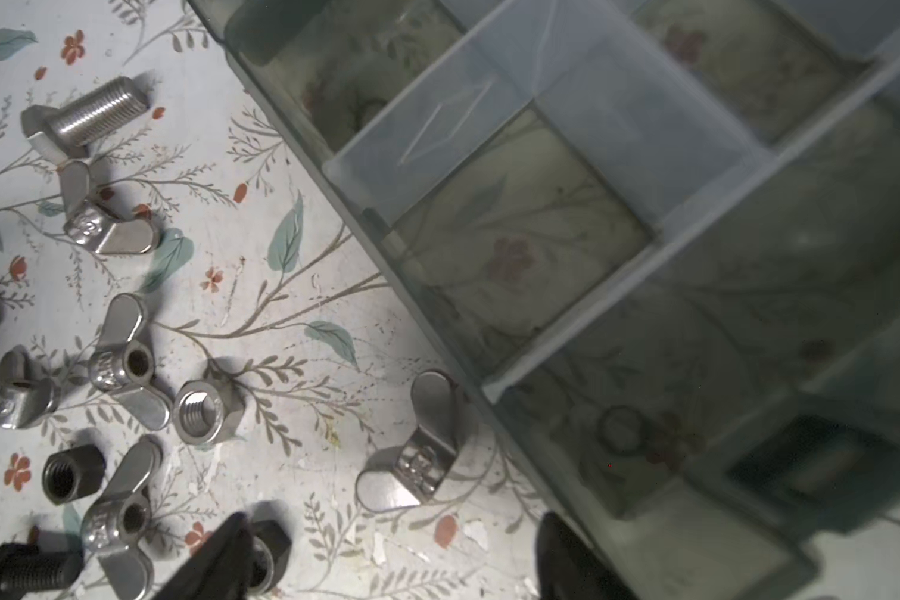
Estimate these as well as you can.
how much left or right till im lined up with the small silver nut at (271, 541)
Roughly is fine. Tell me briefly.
It comes to 5cm to the left.
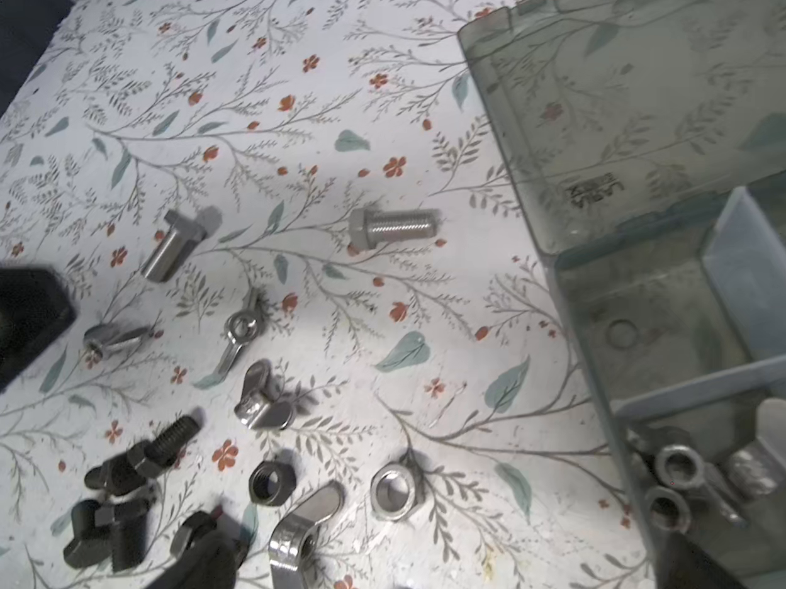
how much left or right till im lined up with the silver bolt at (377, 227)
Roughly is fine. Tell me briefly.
It comes to 4cm to the left.
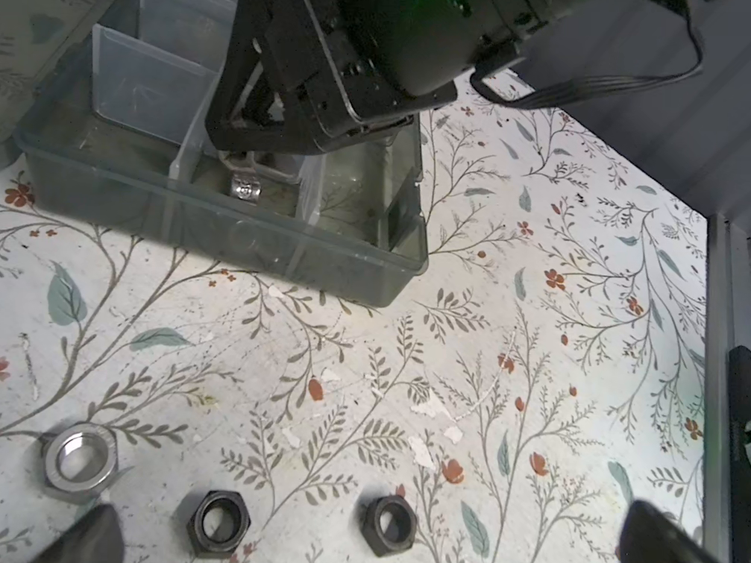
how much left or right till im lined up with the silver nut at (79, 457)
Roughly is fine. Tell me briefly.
It comes to 11cm to the left.
